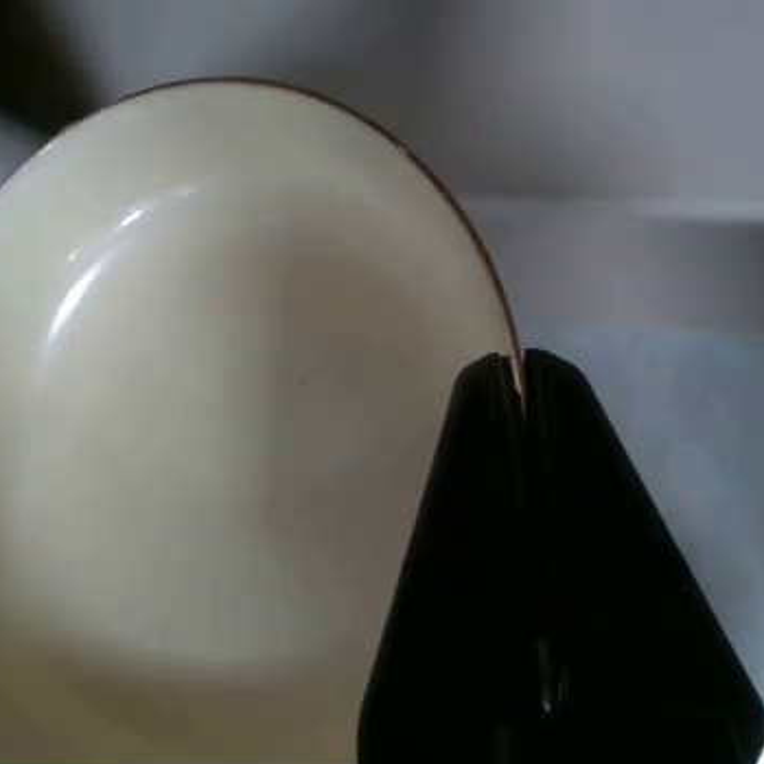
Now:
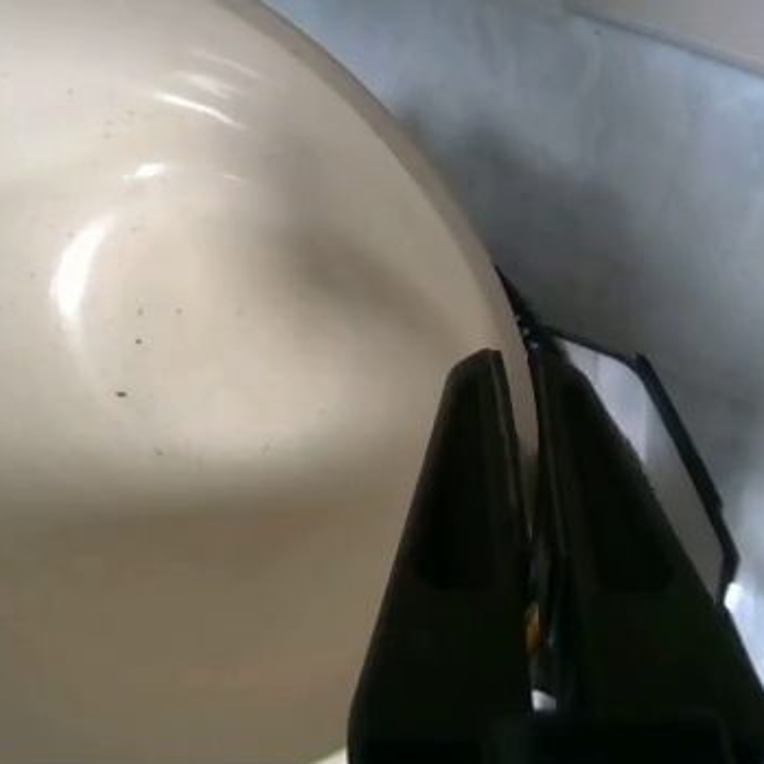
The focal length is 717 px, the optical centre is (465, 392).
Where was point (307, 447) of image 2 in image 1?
out of view
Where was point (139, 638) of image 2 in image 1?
out of view
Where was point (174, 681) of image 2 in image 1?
out of view
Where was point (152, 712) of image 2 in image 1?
out of view
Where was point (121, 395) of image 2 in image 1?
out of view
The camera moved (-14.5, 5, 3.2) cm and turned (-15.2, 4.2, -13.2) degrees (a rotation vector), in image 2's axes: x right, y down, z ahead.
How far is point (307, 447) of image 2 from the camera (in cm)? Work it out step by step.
In image 1: out of view, so can't triangulate
Depth ≈ 17.7 cm
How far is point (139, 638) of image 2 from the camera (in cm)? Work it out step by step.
In image 1: out of view, so can't triangulate
Depth ≈ 16.9 cm
